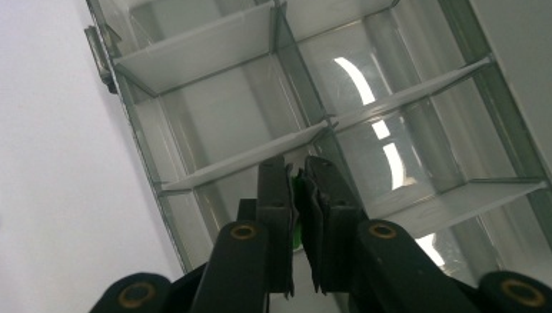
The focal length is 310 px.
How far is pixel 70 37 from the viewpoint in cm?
15.2

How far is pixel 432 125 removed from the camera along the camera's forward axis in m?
0.154

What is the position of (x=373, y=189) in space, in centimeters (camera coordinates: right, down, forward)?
(4.7, 1.6, 15.1)

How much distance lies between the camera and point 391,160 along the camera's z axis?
0.152m

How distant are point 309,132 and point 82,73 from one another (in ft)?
0.391

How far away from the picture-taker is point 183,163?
0.147 metres

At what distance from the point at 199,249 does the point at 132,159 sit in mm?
54

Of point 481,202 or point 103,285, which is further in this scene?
point 103,285

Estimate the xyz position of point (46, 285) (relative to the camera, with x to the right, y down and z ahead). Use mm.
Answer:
(-108, 61, 142)

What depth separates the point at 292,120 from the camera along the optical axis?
0.150 m

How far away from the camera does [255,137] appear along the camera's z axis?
149mm

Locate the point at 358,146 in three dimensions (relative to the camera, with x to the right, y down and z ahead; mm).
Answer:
(40, -5, 152)

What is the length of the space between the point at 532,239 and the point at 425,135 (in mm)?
71

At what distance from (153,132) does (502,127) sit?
0.147 m

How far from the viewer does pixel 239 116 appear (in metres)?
0.150

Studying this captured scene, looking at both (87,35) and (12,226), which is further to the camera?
(12,226)

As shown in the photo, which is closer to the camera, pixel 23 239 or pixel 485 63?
pixel 485 63

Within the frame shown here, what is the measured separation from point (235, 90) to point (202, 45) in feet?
0.110

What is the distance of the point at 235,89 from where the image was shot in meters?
0.151

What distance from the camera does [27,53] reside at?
0.151 m

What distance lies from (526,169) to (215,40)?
0.411 ft
